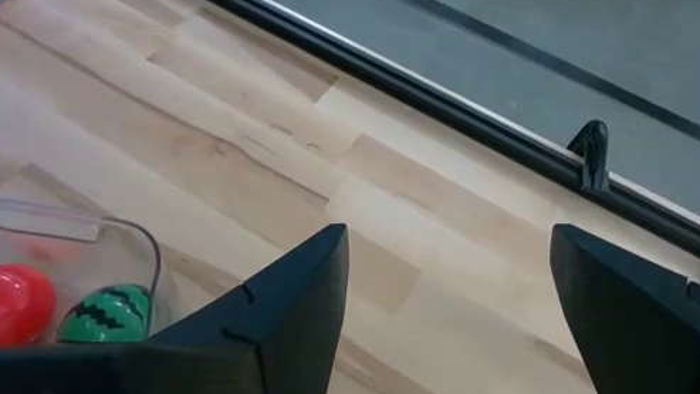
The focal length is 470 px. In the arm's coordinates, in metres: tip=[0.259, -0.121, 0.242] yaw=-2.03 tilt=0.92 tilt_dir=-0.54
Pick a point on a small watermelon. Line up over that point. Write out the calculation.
Small watermelon: pixel (110, 316)
Spot straight below the gripper: (393, 382)
Offset right in the image ≈ -0.169 m
Offset up in the image ≈ 0.022 m
Image right, in the arm's axes = (cos(yaw), sin(yaw)) = (cos(-2.03), sin(-2.03)) = (-0.443, -0.896)
Image up, in the arm's axes = (-sin(yaw), cos(yaw)) = (0.896, -0.443)
Move = offset right × image right + offset up × image up = -0.169 × (-0.443, -0.896) + 0.022 × (0.896, -0.443) = (0.095, 0.142) m
Goal = tip + move = (0.259, -0.121) + (0.095, 0.142) = (0.354, 0.021) m
Distance to move = √(0.095² + 0.142²) = 0.171 m
Lined up before the move (within 0.02 m)? 0.171 ≥ 0.02, so no
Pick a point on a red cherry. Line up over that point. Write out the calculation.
Red cherry: pixel (12, 296)
Spot straight below the gripper: (393, 382)
Offset right in the image ≈ -0.240 m
Offset up in the image ≈ 0.036 m
Image right, in the arm's axes = (cos(yaw), sin(yaw)) = (cos(-2.03), sin(-2.03)) = (-0.443, -0.896)
Image up, in the arm's axes = (-sin(yaw), cos(yaw)) = (0.896, -0.443)
Move = offset right × image right + offset up × image up = -0.240 × (-0.443, -0.896) + 0.036 × (0.896, -0.443) = (0.139, 0.199) m
Goal = tip + move = (0.259, -0.121) + (0.139, 0.199) = (0.398, 0.078) m
Distance to move = √(0.139² + 0.199²) = 0.243 m
Lined up before the move (within 0.02 m)? 0.243 ≥ 0.02, so no
